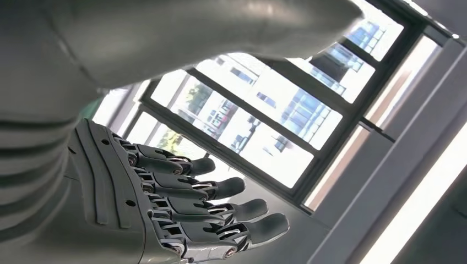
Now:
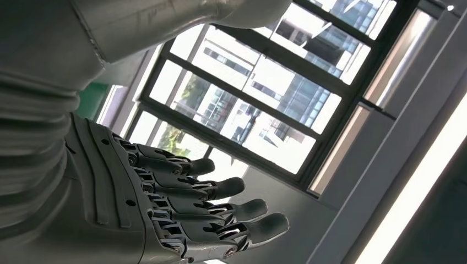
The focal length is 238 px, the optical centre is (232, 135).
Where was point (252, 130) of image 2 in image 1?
[251, 139]
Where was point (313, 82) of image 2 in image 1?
[314, 97]
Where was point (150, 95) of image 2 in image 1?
[152, 97]
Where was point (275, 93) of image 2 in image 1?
[277, 104]
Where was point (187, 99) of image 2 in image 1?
[189, 103]
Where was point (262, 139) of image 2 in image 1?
[261, 149]
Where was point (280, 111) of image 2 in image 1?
[280, 123]
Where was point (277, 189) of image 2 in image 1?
[270, 202]
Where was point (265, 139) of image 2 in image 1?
[263, 150]
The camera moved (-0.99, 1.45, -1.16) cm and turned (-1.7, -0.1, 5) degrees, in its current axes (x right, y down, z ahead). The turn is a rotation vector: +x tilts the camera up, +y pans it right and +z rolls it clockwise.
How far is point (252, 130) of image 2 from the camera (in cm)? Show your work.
In image 1: (251, 139)
Lens distortion: small
Corrected for the turn = (251, 139) rotated by (1.7, 0.1, -5) degrees = (251, 130)
Disparity in x = 251 − 252 = -1 px, too small to triangulate
Estimated depth ≈ 254.0 cm
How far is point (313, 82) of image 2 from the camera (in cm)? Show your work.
In image 1: (314, 97)
Lens distortion: small
Corrected for the turn = (314, 97) rotated by (1.7, 0.1, -5) degrees = (311, 83)
Disparity in x = 311 − 313 = -2 px, too small to triangulate
Estimated depth ≈ 245.5 cm
